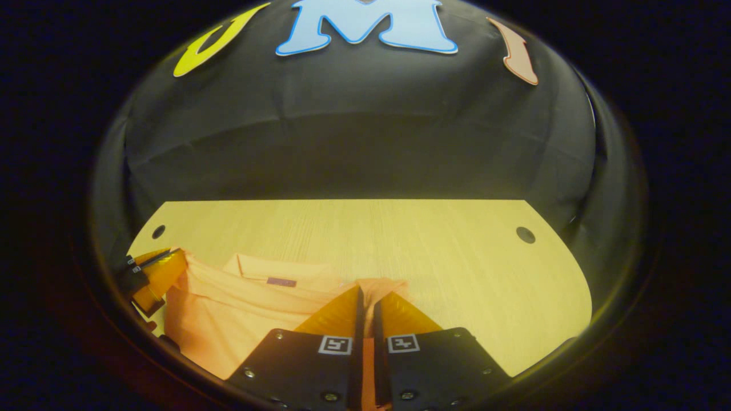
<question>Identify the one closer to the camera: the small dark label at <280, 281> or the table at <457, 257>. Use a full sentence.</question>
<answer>From the camera's viewpoint, the closer of the small dark label at <280, 281> and the table at <457, 257> is the small dark label.</answer>
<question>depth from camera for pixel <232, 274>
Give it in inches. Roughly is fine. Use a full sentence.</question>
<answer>From the viewpoint of this photo, pixel <232, 274> is 7 in away.</answer>
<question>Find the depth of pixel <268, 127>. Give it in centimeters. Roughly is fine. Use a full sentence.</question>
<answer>The estimated depth of pixel <268, 127> from the camera is 28 cm.</answer>
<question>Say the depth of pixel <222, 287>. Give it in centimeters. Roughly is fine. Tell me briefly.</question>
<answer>The depth of pixel <222, 287> is 16 cm.</answer>
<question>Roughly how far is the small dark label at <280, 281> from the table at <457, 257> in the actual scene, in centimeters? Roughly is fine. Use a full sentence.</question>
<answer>distance from the small dark label at <280, 281> to the table at <457, 257> is roughly 25 cm</answer>
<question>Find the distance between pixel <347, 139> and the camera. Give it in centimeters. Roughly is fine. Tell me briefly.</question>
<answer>Measured from the camera, pixel <347, 139> is 31 cm away.</answer>
